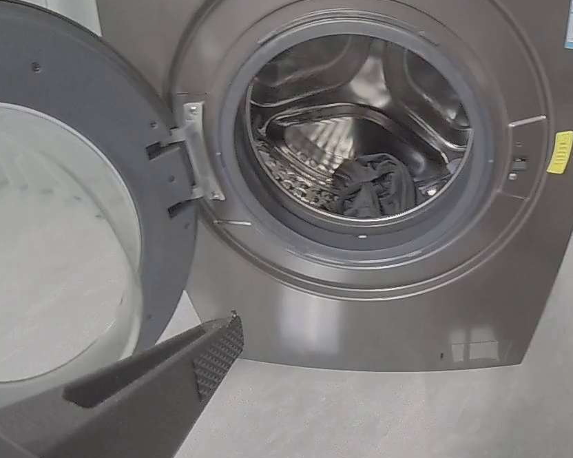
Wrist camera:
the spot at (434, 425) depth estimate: 56.6 centimetres
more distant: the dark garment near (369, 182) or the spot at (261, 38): the dark garment near (369, 182)
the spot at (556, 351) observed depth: 58.8 centimetres
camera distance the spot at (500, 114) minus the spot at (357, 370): -35.3 centimetres
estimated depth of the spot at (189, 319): 83.0 centimetres
